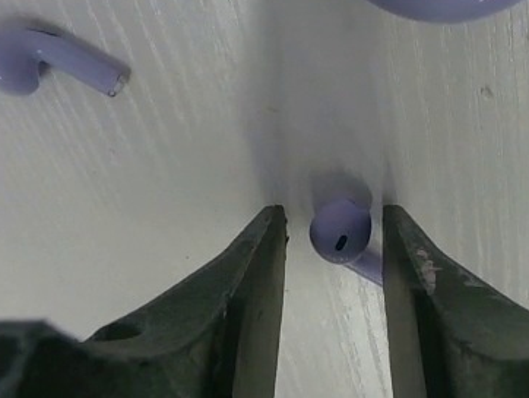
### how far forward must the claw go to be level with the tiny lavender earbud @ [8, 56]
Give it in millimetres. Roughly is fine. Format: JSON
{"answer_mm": 12}

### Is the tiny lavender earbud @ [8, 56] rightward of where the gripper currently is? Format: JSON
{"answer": false}

